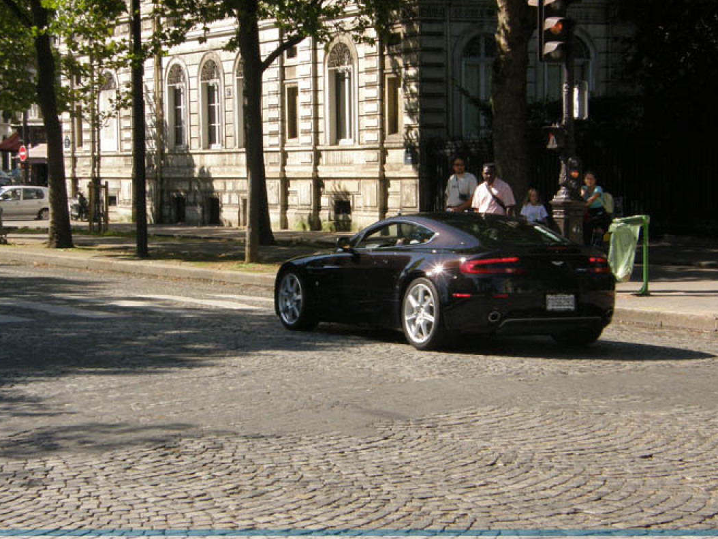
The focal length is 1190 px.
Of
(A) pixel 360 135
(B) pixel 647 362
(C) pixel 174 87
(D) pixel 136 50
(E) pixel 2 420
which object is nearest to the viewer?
(E) pixel 2 420

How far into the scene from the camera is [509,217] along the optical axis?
12.1 metres

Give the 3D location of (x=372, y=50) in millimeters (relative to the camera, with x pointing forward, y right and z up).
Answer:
(29953, 353, 5540)

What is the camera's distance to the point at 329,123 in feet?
104

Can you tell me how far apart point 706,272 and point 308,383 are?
38.9ft

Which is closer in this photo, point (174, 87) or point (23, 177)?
point (174, 87)

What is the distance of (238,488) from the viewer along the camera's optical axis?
6.08 meters

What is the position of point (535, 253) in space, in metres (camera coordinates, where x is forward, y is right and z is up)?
(10.91, 1.62, 0.14)

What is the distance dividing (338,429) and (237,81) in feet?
93.8

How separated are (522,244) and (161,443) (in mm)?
4975

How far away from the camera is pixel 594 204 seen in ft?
66.0

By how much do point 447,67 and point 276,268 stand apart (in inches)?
415

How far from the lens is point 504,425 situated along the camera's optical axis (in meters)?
7.63

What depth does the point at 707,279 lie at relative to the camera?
1811cm

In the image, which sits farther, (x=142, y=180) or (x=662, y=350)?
(x=142, y=180)

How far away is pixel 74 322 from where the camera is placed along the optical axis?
13432 millimetres

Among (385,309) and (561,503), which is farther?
(385,309)

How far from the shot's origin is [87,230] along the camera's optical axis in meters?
34.2

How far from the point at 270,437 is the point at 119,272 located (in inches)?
608

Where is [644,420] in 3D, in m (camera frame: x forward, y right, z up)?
(7.77, 1.86, -0.98)

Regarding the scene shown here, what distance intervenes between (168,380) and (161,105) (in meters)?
29.8

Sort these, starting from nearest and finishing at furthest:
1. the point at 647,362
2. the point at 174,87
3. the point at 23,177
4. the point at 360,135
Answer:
the point at 647,362 → the point at 360,135 → the point at 174,87 → the point at 23,177

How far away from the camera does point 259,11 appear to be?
21.3 m
